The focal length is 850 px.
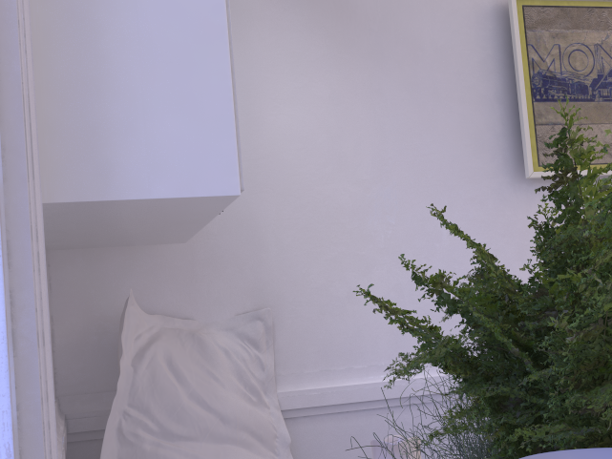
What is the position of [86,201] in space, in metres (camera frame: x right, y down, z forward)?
(-0.41, -0.05, 1.57)

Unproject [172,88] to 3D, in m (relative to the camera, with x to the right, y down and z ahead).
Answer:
(-0.26, -0.27, 1.63)

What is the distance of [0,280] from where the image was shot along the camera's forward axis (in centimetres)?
121

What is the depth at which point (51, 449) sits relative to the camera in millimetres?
1368

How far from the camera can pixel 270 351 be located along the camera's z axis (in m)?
2.56

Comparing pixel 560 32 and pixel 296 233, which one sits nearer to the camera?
pixel 296 233

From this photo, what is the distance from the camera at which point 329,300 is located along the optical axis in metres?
2.65

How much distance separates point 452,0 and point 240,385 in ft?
4.83

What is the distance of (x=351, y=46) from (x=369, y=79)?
0.40 feet

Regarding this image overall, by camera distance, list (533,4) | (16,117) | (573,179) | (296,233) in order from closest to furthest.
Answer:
(573,179) → (16,117) → (296,233) → (533,4)

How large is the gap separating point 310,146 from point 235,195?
42.8 inches

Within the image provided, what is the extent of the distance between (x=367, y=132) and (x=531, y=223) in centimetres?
197

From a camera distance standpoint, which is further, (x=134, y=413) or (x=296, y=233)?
(x=296, y=233)

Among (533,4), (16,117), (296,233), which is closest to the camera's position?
(16,117)

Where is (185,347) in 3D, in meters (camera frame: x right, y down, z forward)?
(-0.34, 0.34, 2.40)

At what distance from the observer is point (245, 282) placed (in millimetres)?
2584

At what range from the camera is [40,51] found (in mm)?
1575

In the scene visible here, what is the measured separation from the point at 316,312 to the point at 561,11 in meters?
1.34

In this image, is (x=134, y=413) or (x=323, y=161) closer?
(x=134, y=413)

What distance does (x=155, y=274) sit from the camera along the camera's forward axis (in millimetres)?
2514

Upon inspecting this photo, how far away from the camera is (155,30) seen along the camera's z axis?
1.64m

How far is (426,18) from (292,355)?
1206 mm

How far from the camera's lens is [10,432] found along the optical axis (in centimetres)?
118
